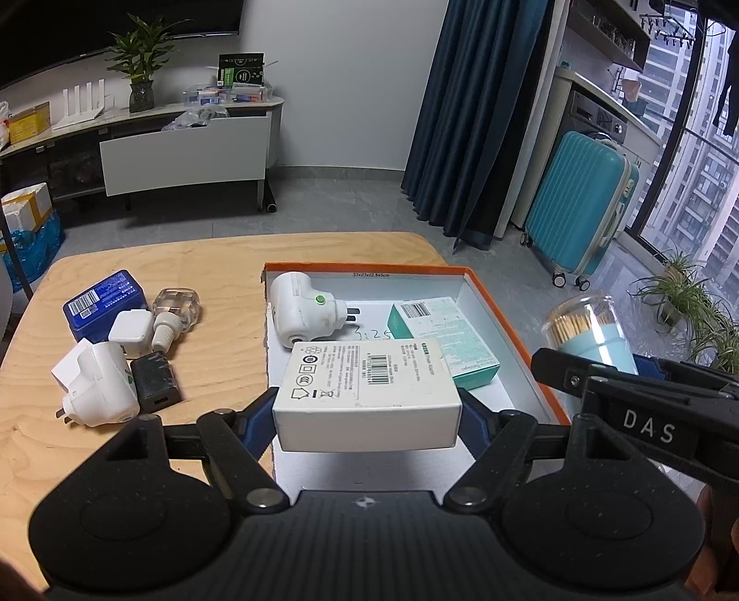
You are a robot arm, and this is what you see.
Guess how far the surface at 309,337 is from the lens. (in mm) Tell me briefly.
The surface at 309,337 is at a depth of 299 millimetres.

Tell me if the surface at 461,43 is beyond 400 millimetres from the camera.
yes

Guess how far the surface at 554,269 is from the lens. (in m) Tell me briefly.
Measured from the camera, the surface at 554,269 is 1.296 metres away.

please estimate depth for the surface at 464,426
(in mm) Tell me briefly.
The camera is separated from the surface at 464,426 by 120 millimetres.

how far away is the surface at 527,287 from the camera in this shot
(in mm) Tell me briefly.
From the lens, the surface at 527,287 is about 1252 millimetres away.

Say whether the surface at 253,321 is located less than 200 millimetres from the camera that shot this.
no

